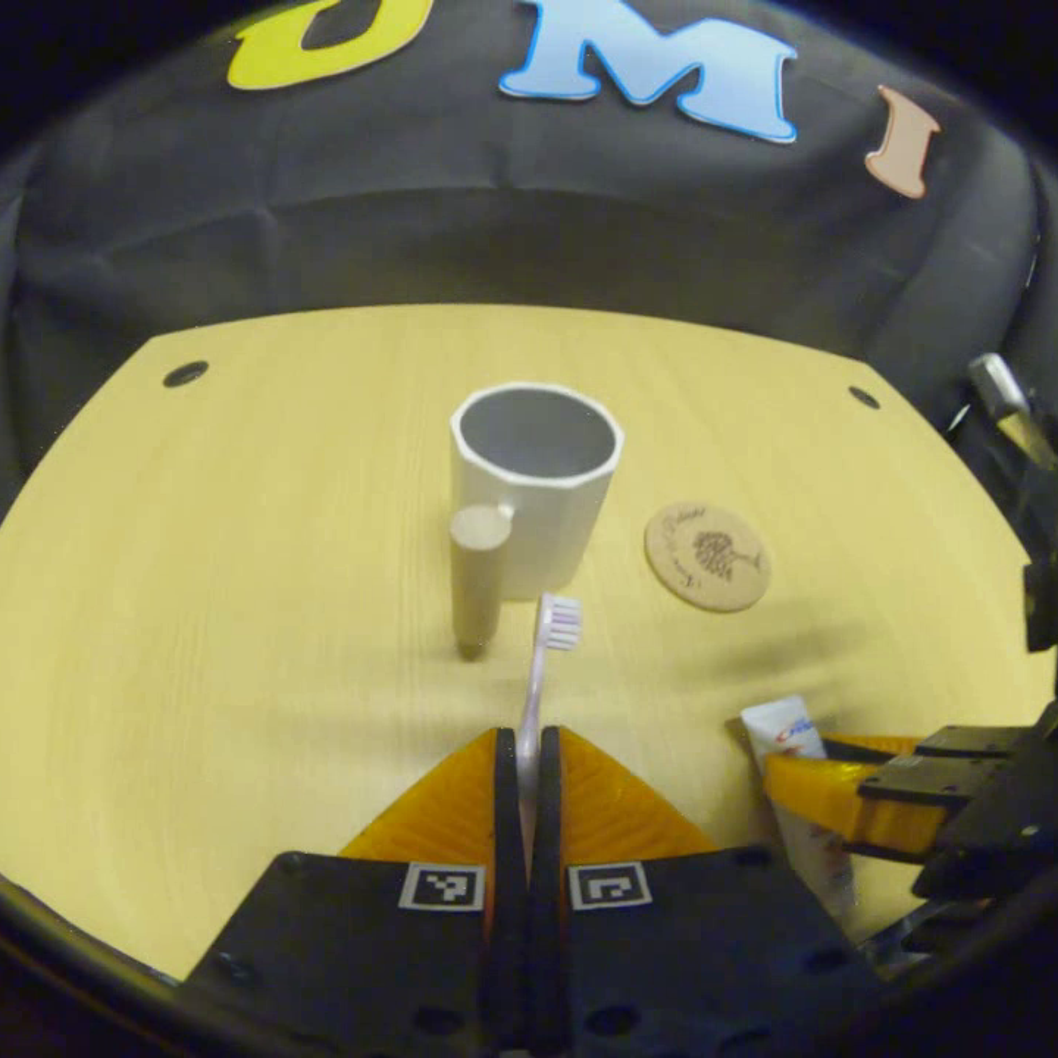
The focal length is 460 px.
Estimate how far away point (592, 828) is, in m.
0.080
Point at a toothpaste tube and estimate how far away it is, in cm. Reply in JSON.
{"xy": [778, 722], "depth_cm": 20.2}
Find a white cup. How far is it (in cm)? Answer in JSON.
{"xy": [535, 435], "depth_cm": 26.3}
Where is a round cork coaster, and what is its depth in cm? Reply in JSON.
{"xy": [711, 563], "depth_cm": 29.7}
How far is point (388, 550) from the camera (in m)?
0.290
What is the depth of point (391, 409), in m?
0.385
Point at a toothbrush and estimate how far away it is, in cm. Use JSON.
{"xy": [562, 614], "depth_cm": 17.3}
